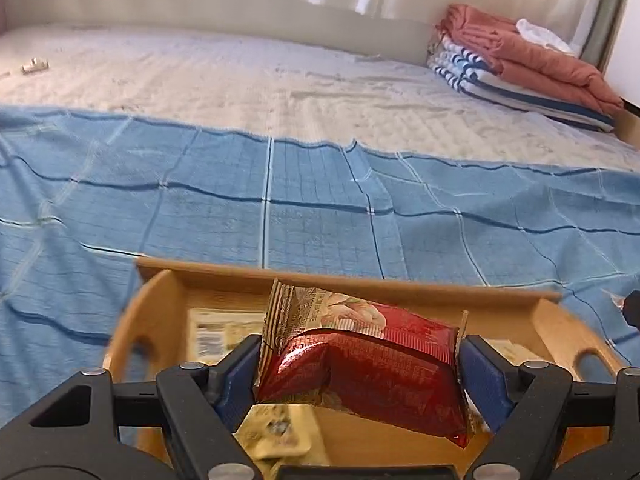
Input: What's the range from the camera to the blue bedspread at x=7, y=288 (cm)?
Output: About 25.9 cm from the camera.
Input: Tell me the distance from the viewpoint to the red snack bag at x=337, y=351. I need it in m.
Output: It's about 0.132 m away.
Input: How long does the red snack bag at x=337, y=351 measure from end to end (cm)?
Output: 6.2 cm.
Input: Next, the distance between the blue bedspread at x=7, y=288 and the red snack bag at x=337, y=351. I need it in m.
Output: It comes to 0.291 m.
